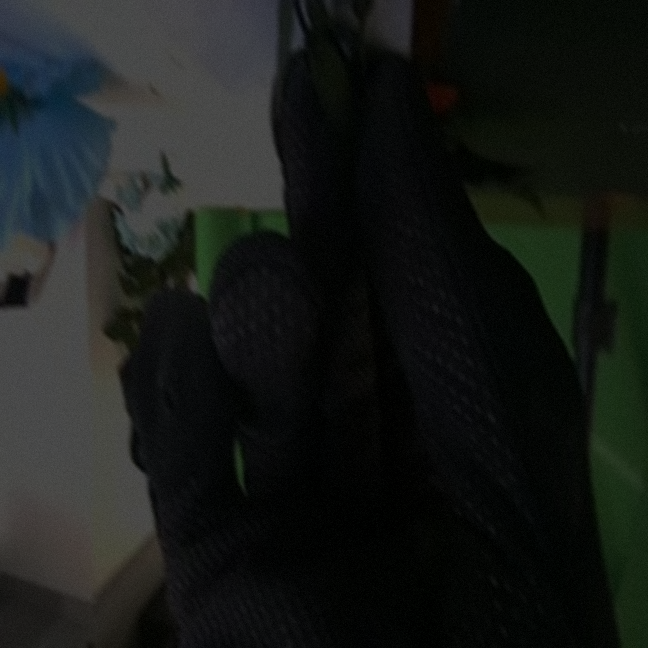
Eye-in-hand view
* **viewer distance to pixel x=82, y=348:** 2.81 m
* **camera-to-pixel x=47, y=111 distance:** 0.09 m
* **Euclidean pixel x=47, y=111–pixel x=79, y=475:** 3.61 m
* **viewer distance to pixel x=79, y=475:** 2.89 m
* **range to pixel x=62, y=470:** 2.90 m
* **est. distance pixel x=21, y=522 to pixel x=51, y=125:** 4.08 m
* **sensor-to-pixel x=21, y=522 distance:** 2.95 m
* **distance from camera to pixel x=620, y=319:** 0.95 m
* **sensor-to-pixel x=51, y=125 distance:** 0.09 m
